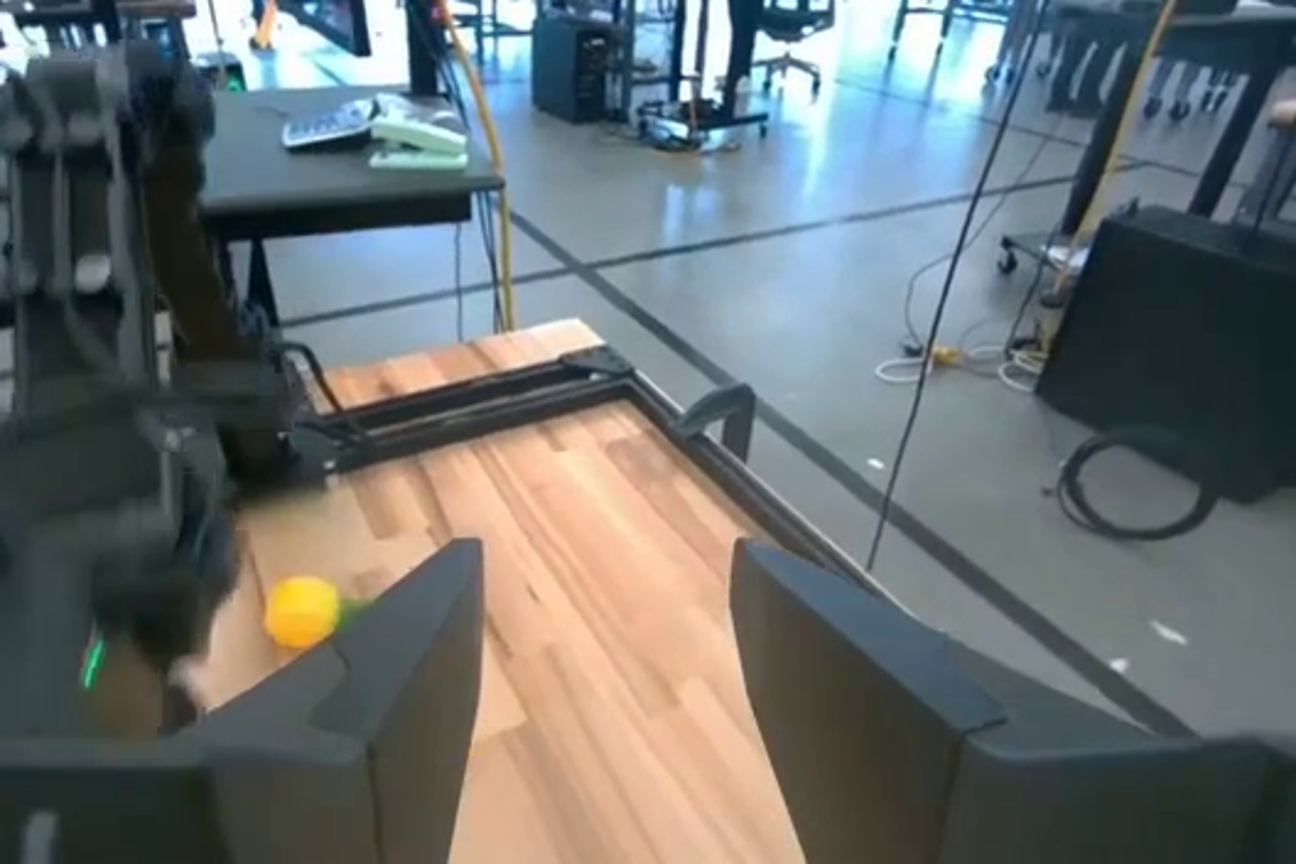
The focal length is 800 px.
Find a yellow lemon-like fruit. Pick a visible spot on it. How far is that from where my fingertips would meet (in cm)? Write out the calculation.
Where the fingertips would meet: at (620, 562), depth ≈ 10.9 cm
Yellow lemon-like fruit: at (300, 602), depth ≈ 53.7 cm
Forward = object depth - fingertip depth = 53.7 - 10.9 = 42.8 cm
Right of the fingertips ≈ -17.5 cm
Down from the fingertips ≈ 10.0 cm
Distance = √(forward² + right² + down²) = √(42.8² + (-17.5)² + 10.0²) = 47.3 cm
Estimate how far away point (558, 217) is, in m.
3.713
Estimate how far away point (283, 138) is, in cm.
108.3
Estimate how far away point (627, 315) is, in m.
2.871
